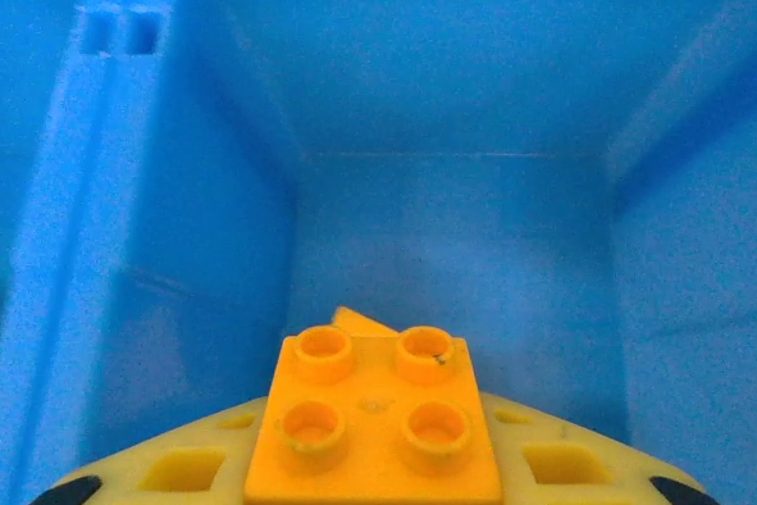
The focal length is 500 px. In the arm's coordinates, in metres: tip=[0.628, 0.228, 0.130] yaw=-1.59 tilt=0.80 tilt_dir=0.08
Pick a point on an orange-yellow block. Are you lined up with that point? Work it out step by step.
Orange-yellow block: at (373, 446)
Going straight down, the gripper lands at: (373, 422)
Error right in the image ≈ 0.003 m
Error up in the image ≈ -0.003 m
Image right, in the arm's axes = (cos(yaw), sin(yaw)) = (cos(-1.59), sin(-1.59)) = (-0.019, -1.000)
Image up, in the arm's axes = (-sin(yaw), cos(yaw)) = (1.000, -0.019)
Move = error right × image right + error up × image up = 0.003 × (-0.019, -1.000) + (-0.003) × (1.000, -0.019) = (-0.003, -0.003) m
Target = tip + move = (0.628, 0.228) + (-0.003, -0.003) = (0.625, 0.225) m
Length of the move = √((-0.003)² + (-0.003)²) = 0.004 m
Lined up (within 0.02 m)? 0.004 < 0.02, so yes
